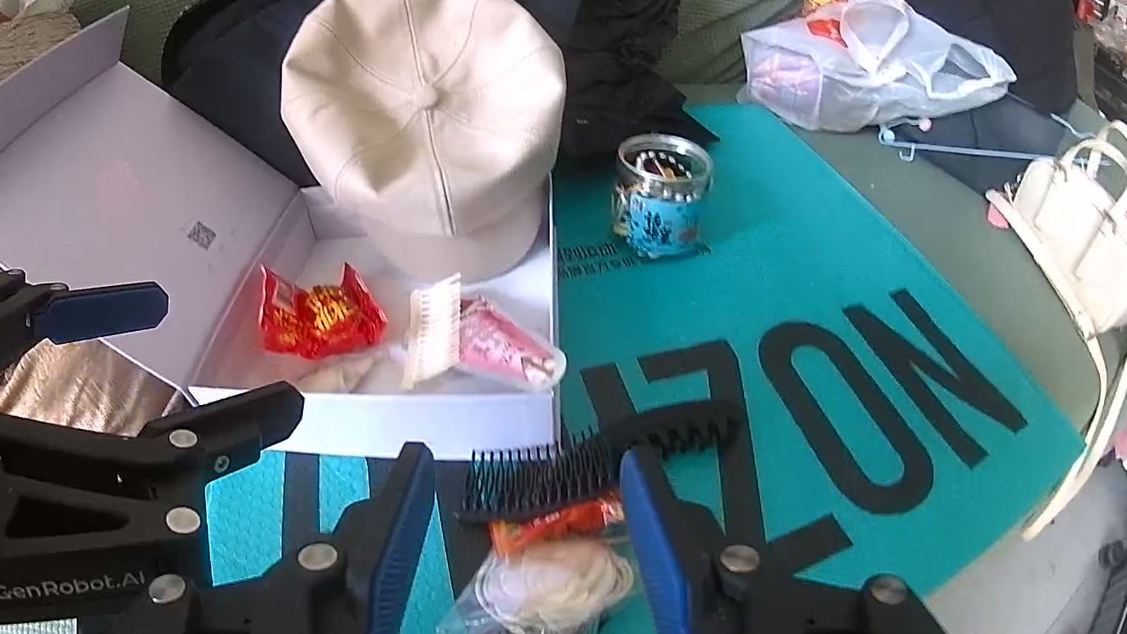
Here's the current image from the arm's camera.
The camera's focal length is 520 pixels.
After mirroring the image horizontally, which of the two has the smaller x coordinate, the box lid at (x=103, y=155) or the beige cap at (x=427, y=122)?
the beige cap
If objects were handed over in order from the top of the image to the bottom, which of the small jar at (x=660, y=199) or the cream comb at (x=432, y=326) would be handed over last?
the cream comb
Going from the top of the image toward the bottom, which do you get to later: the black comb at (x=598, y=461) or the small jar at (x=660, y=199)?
the black comb
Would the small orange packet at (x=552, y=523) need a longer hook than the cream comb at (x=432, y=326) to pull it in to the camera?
no
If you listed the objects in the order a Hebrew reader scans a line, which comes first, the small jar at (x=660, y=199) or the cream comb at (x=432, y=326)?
the small jar
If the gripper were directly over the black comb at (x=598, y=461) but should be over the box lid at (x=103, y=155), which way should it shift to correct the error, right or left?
left
